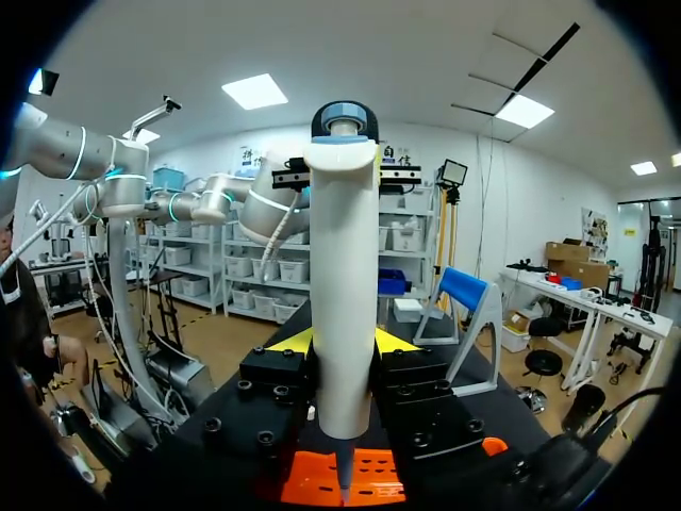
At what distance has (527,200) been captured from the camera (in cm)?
242.5

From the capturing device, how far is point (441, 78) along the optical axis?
1.526 meters

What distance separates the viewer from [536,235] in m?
2.430

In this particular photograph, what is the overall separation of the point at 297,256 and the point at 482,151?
2.887 m

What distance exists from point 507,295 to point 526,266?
0.693m

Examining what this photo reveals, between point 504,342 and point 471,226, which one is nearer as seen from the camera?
point 504,342

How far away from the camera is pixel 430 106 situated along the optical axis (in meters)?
2.100

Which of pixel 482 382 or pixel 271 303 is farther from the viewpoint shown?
pixel 271 303

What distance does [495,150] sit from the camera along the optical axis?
245.3 centimetres

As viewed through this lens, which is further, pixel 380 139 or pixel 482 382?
pixel 380 139

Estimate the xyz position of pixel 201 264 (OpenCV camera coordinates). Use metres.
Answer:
(-2.219, 0.240, 2.959)

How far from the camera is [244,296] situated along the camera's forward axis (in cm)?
246.2

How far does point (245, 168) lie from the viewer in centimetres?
287.6

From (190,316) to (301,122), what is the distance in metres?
2.984

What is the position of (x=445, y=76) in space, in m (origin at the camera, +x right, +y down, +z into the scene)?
(0.935, -1.613, 1.473)

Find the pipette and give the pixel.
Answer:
(344, 266)

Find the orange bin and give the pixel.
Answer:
(316,480)

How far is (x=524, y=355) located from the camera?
5.148ft

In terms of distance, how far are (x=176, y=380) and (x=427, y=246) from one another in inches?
104.37
